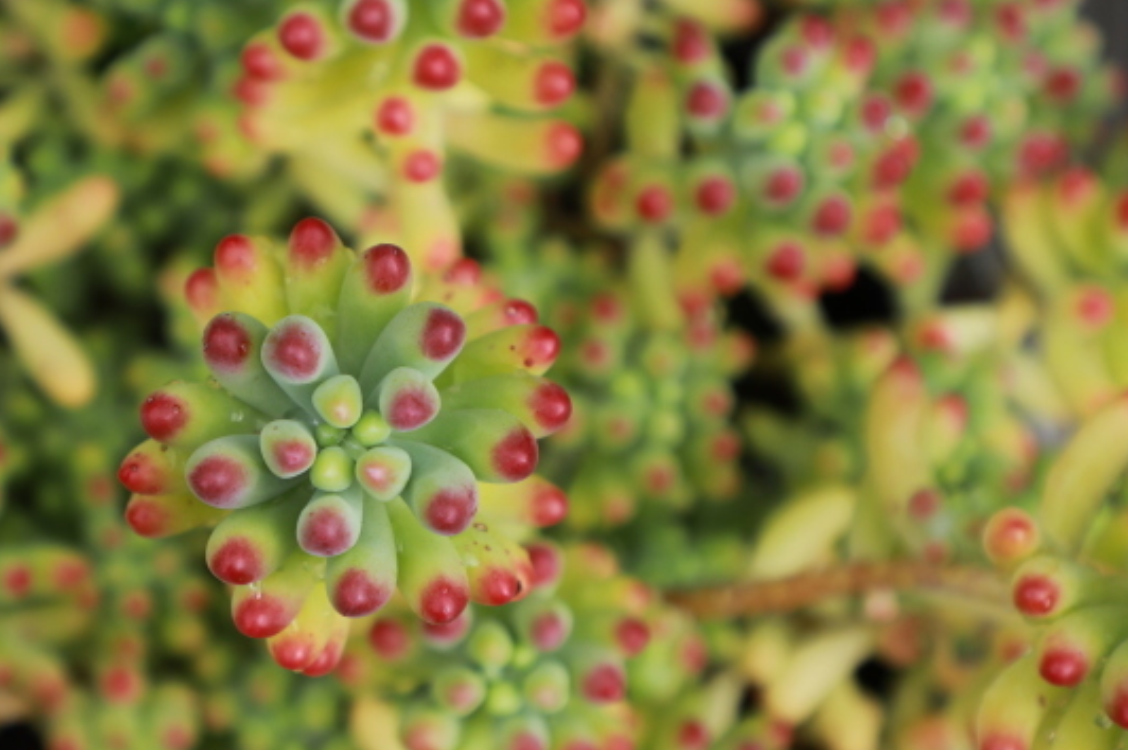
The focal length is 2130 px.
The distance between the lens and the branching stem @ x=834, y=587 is 7.8 in.
